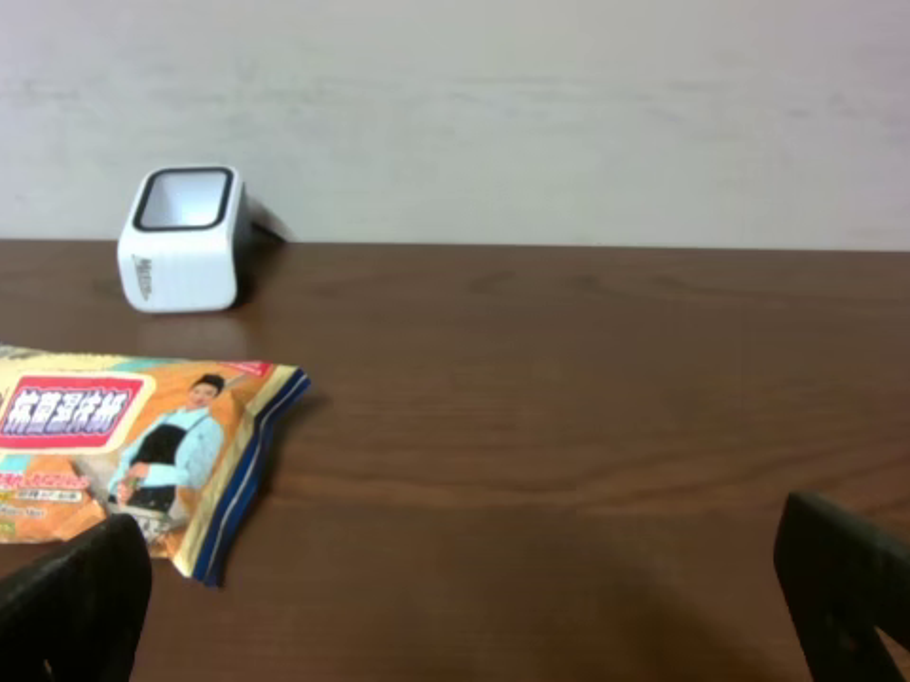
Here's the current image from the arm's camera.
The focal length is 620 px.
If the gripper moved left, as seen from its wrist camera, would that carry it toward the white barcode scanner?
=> yes
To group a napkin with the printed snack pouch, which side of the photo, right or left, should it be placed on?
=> left
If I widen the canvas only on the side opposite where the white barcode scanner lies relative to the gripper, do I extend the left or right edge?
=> right
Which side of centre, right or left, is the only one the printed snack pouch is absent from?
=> right
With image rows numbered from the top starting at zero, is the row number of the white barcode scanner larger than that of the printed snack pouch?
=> no
